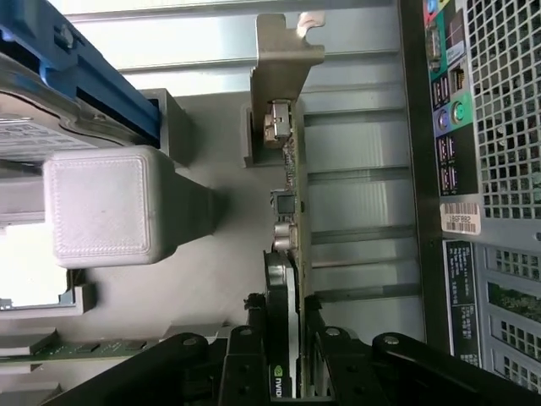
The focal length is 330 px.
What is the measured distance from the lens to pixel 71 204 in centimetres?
7.8

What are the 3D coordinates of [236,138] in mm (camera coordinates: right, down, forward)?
(-22, -46, 221)

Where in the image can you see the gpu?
(289, 183)

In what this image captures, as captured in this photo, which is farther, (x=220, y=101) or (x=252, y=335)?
(x=220, y=101)

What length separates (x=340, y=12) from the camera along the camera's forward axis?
0.225 m

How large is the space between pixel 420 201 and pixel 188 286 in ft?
0.519

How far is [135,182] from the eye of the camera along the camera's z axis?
78 mm

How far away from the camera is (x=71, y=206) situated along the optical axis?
0.078 meters

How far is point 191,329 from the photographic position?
20.7 centimetres

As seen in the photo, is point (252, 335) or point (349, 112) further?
point (349, 112)

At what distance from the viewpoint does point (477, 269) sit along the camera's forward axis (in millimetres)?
207

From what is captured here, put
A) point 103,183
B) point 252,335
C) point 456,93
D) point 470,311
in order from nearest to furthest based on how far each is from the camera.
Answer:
point 103,183
point 252,335
point 456,93
point 470,311

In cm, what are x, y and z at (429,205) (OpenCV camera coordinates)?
(10.1, -0.1, 20.9)

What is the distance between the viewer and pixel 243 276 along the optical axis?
0.717 feet

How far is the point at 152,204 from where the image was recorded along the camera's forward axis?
0.079 m

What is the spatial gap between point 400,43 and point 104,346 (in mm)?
277

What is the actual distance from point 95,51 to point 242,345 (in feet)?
0.359

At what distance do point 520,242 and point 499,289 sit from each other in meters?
0.057
